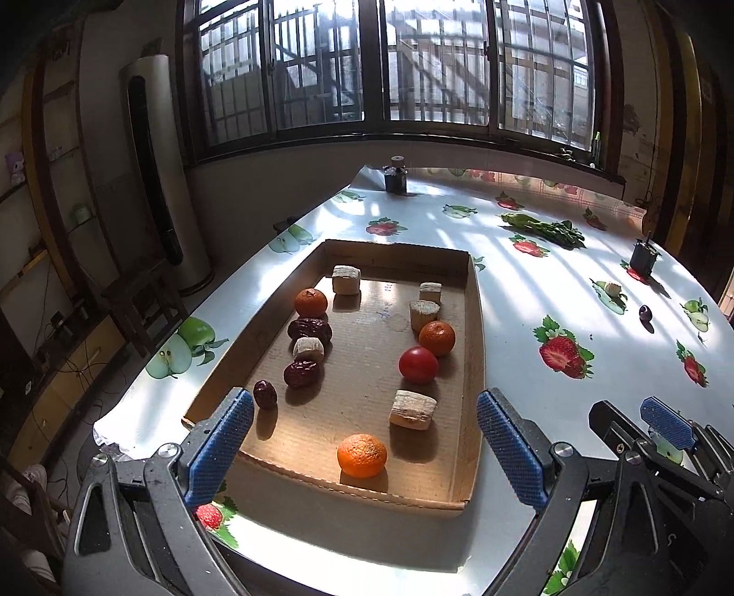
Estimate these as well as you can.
Prompt: Does pixel <187, 441> appear deeper in the image than pixel <356, 366>?
[1] Yes [2] No
Response: [2]

Prompt: 500 mm: is the red tomato seen at <418, 365> farther than that from the camera?
[1] No [2] Yes
Response: [1]

Prompt: I'd like the distance from the camera to pixel <313, 121>.
[1] 1389 mm [2] 864 mm
Response: [1]

Prompt: distance from the shallow cardboard tray seen at <477, 330> to pixel <356, 366>?
[1] 114 mm [2] 180 mm
Response: [1]

Prompt: How far is the shallow cardboard tray seen at <477, 330> from where the picture was taken?
[1] 241 mm [2] 38 mm [3] 70 mm [4] 130 mm
Response: [1]

Prompt: How much larger is the depth of pixel <375, 355> than that of pixel <212, 471>?
[1] 26 mm [2] 100 mm [3] 194 mm [4] 51 mm
Response: [3]

Prompt: How far is pixel <144, 309> from where the picture was taken?
[1] 1425 mm [2] 2087 mm
Response: [1]

Prompt: From the camera, how far is pixel <156, 433>?
[1] 184 mm [2] 87 mm
Response: [1]

